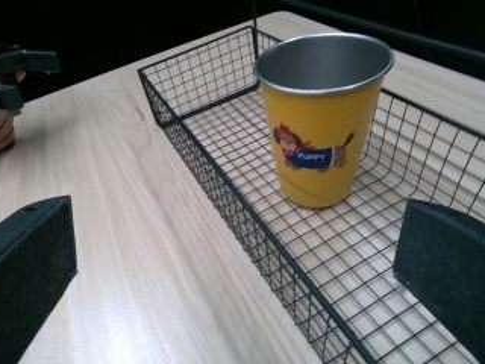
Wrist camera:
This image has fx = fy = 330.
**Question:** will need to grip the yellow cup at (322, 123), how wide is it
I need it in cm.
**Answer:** 8 centimetres.

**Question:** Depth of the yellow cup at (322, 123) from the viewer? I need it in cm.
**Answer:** 20 centimetres.

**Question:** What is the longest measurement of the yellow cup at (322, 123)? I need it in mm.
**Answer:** 121 millimetres.

